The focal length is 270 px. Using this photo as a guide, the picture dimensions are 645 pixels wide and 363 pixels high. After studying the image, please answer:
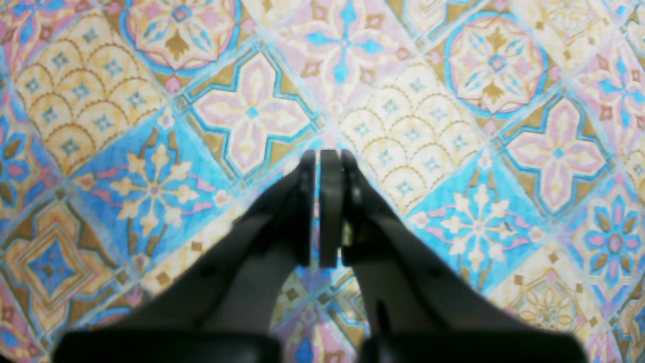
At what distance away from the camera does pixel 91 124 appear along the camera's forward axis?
0.198 metres

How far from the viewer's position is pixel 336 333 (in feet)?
0.676

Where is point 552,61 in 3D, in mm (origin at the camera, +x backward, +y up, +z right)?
(-224, 103, 187)

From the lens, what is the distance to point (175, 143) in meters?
0.202

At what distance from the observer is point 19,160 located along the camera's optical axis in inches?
7.65

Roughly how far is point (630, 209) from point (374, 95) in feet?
0.771

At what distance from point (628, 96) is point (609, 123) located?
31 millimetres

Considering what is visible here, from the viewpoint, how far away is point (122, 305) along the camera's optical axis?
0.645 ft

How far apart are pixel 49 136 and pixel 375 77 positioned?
0.246m

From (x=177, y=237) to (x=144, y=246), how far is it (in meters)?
0.024

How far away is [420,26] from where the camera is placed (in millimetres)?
219

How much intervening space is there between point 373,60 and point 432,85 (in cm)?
5.1

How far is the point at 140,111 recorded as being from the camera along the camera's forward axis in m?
0.201

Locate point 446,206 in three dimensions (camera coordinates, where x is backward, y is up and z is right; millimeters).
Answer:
(-215, -17, 93)

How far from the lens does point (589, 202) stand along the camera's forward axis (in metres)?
0.222

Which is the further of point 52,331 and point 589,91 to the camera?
point 589,91

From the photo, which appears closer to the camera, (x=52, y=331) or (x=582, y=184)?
(x=52, y=331)

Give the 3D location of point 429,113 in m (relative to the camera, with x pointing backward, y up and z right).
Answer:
(-0.216, 0.056, 0.081)

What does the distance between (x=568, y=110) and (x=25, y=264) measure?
1.422 feet

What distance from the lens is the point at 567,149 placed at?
222 millimetres
